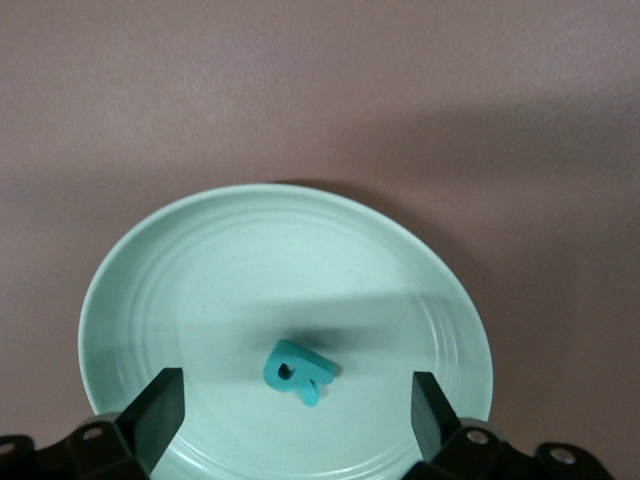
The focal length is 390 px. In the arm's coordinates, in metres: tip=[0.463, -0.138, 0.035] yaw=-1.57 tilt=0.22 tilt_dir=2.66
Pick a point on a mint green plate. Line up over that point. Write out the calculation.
Mint green plate: at (151, 291)
Where the gripper would land: (310, 344)
Error right in the picture ~ -0.082 m
Error up in the picture ~ 0.029 m
Picture right, in the arm's axes = (cos(yaw), sin(yaw)) = (cos(-1.57), sin(-1.57)) = (0.001, -1.000)
Picture up, in the arm's axes = (-sin(yaw), cos(yaw)) = (1.000, 0.001)
Move = error right * picture right + error up * picture up = -0.082 * (0.001, -1.000) + 0.029 * (1.000, 0.001) = (0.029, 0.082) m
Goal = tip + move = (0.463, -0.138) + (0.029, 0.082) = (0.492, -0.056) m
Length of the move = sqrt(0.029**2 + 0.082**2) = 0.087 m
Lined up before moving (within 0.02 m)? 0.087 >= 0.02, so no
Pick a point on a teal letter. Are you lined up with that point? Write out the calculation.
Teal letter: at (297, 371)
Where the gripper would land: (310, 344)
Error right in the picture ~ -0.006 m
Error up in the picture ~ -0.011 m
Picture right, in the arm's axes = (cos(yaw), sin(yaw)) = (cos(-1.57), sin(-1.57)) = (0.001, -1.000)
Picture up, in the arm's axes = (-sin(yaw), cos(yaw)) = (1.000, 0.001)
Move = error right * picture right + error up * picture up = -0.006 * (0.001, -1.000) + (-0.011) * (1.000, 0.001) = (-0.011, 0.006) m
Goal = tip + move = (0.463, -0.138) + (-0.011, 0.006) = (0.452, -0.132) m
Length of the move = sqrt((-0.011)**2 + 0.006**2) = 0.013 m
Lined up (within 0.02 m)? 0.013 < 0.02, so yes
